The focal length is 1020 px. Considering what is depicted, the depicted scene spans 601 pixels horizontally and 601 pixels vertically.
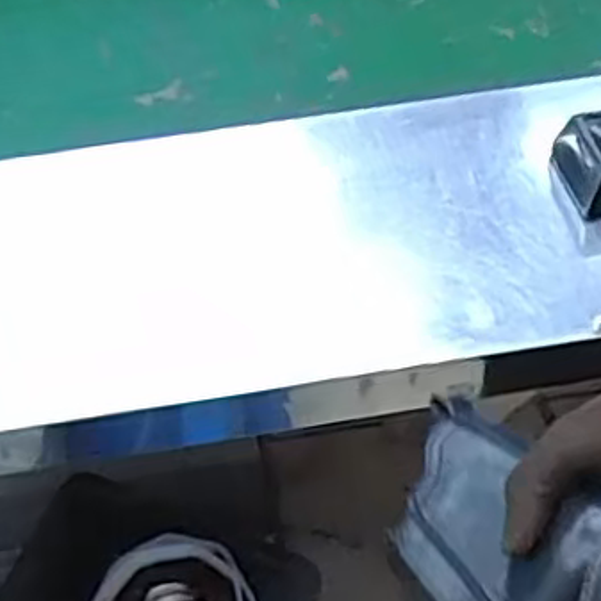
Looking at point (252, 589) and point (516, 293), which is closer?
point (516, 293)

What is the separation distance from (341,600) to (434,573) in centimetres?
83.9

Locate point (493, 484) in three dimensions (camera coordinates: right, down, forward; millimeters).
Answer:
(93, 89, 505)

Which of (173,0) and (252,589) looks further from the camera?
(252,589)

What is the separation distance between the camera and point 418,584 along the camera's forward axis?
0.502 metres

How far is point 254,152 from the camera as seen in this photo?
74.2cm

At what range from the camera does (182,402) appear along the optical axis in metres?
0.639

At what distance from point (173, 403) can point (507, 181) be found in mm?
285

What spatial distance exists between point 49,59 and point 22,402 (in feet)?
1.129

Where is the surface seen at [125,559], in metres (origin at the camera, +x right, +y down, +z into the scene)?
(-0.188, 0.277, 1.107)

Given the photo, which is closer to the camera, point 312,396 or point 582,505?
point 582,505

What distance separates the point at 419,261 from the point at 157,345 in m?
0.185

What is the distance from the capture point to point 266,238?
70.0cm

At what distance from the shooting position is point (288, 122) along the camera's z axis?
2.478ft

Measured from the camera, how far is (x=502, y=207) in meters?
0.716

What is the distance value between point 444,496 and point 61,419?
247 mm

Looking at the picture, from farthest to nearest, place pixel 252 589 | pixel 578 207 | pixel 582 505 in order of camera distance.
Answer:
1. pixel 252 589
2. pixel 578 207
3. pixel 582 505

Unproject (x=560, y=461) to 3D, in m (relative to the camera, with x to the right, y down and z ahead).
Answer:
(0.116, 0.071, 0.464)

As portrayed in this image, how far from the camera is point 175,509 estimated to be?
1293 mm

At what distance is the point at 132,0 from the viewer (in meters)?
0.886

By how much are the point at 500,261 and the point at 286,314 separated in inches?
5.95

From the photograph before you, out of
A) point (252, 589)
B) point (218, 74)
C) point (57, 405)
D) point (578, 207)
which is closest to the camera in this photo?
point (57, 405)

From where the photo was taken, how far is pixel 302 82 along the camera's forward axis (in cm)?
83.4
